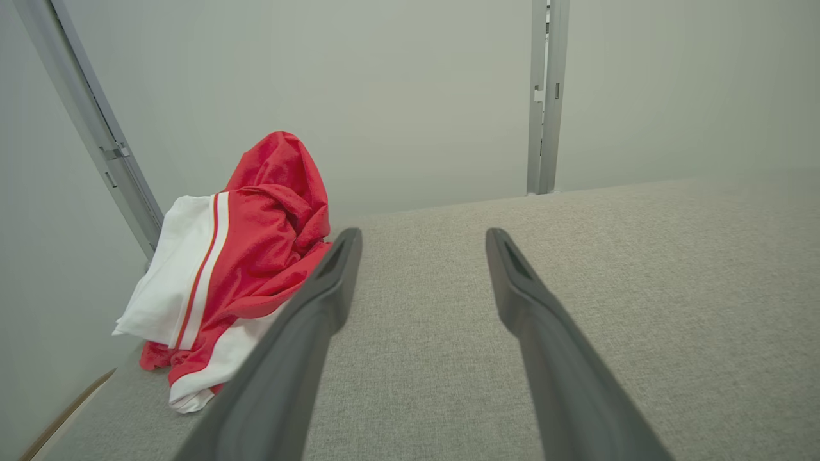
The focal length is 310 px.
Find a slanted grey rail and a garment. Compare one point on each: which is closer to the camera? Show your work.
Slanted grey rail: pixel (95, 128), depth ≈ 61.2 cm
Garment: pixel (236, 255), depth ≈ 27.2 cm
Depths: 27.2 < 61.2
Answer: garment
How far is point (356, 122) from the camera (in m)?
0.72
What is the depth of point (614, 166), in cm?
77.7
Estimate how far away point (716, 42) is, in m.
0.65
